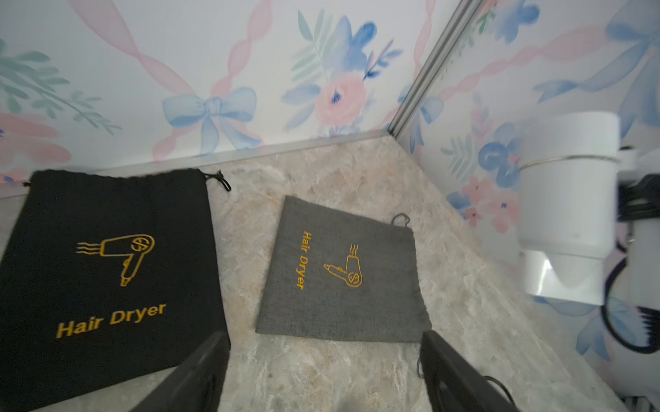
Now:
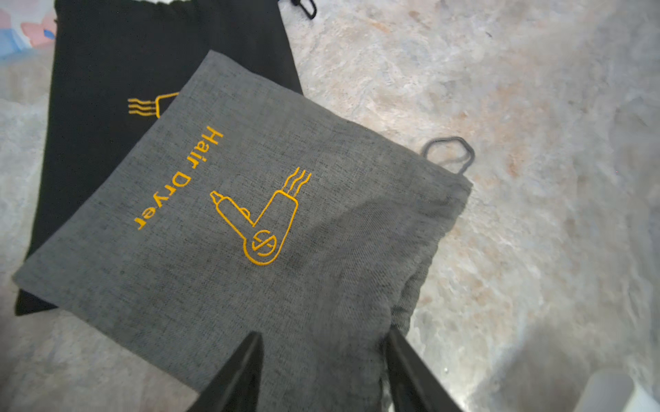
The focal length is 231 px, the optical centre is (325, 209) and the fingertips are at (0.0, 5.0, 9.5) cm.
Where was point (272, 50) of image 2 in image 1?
[198, 215]
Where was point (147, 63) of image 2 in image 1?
[101, 216]
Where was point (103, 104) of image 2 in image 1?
[55, 246]
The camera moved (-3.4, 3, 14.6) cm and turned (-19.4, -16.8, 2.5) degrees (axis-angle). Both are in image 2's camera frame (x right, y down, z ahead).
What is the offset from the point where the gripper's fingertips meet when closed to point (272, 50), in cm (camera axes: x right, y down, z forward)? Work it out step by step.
Same point in image 1: (198, 215)
Lens distortion: small, but non-square pixels can throw off triangulation
Depth by eye: about 20.5 cm
Right of the camera: about -4.7 cm
Down from the camera: about -13.3 cm
Offset = (right, down, depth) - fingertips = (-4.7, -13.3, 20.5) - (0.0, 5.0, 9.5) = (-4.7, -18.3, 11.0) cm
Is that point where the fingertips would close? no
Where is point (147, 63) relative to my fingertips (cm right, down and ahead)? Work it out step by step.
Same point in image 1: (101, 216)
Lens distortion: small, but non-square pixels can throw off triangulation
Depth by eye: about 20.5 cm
Right of the camera: about -15.8 cm
Down from the camera: about -12.2 cm
Offset = (right, down, depth) - fingertips = (-15.8, -12.2, 20.5) - (0.0, 5.0, 9.5) = (-15.8, -17.2, 11.0) cm
Is that point where the fingertips would close? no
